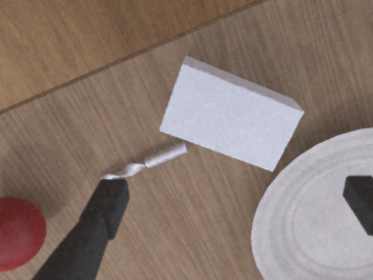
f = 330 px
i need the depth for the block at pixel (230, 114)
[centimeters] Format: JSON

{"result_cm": 21.4}

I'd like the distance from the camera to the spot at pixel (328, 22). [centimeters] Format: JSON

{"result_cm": 21.9}

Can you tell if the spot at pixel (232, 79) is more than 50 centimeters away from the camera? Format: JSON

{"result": false}

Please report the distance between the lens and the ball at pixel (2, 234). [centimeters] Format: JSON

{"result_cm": 24.2}

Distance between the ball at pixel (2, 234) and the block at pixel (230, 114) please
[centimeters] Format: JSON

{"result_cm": 18.0}

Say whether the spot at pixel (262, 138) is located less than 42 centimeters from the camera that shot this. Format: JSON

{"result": true}

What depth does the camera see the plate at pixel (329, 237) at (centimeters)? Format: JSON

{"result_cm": 27.9}

